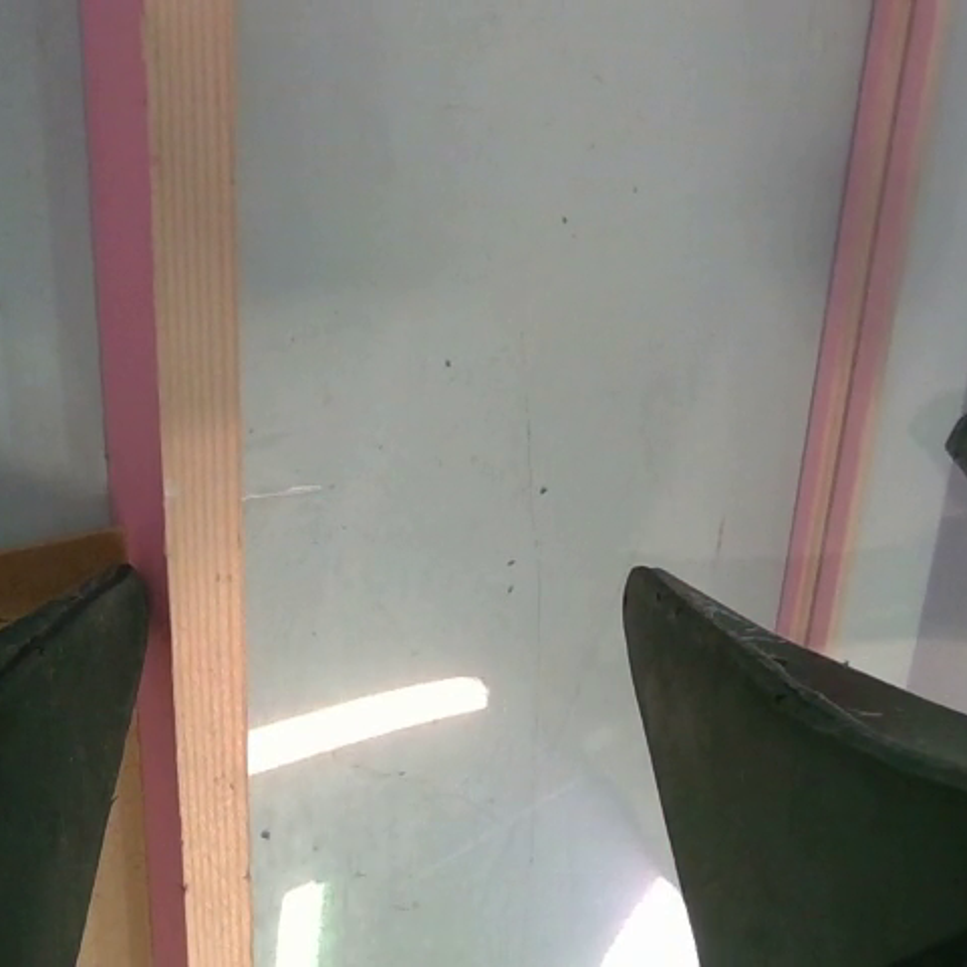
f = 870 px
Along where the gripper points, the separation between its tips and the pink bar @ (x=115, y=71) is 5.0 cm.
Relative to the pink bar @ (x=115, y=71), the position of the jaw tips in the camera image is lower.
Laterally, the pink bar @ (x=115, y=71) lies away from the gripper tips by 4.0 cm left.
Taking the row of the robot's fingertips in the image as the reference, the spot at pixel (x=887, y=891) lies below it.
